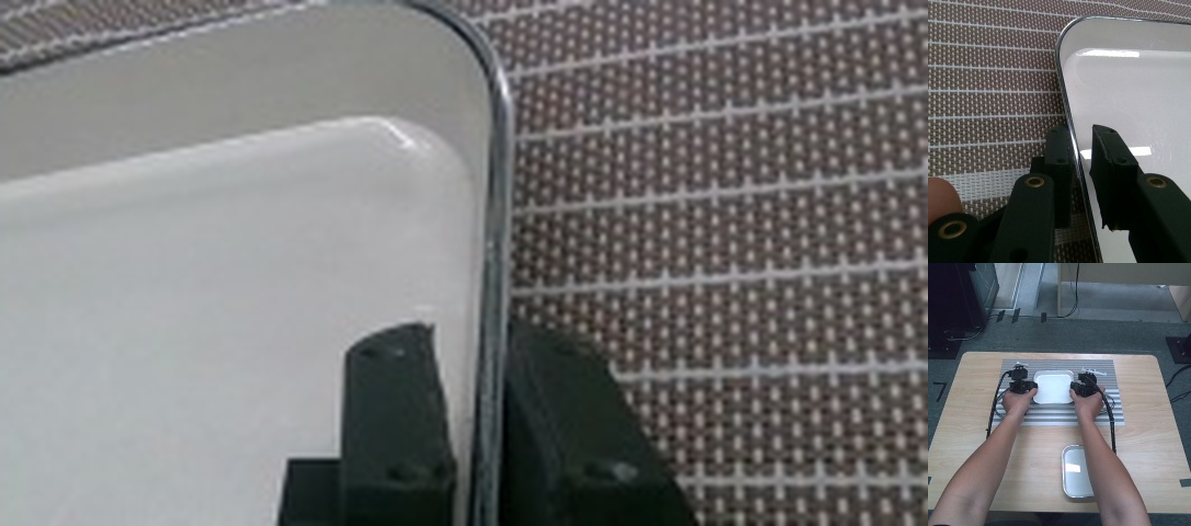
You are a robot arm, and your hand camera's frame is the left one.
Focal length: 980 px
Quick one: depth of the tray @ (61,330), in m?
0.14 m
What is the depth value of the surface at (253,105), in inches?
6 in
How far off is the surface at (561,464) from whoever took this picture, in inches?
3 in
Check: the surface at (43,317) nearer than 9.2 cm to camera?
no
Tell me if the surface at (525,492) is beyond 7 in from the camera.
no
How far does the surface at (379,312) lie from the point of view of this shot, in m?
0.11 m
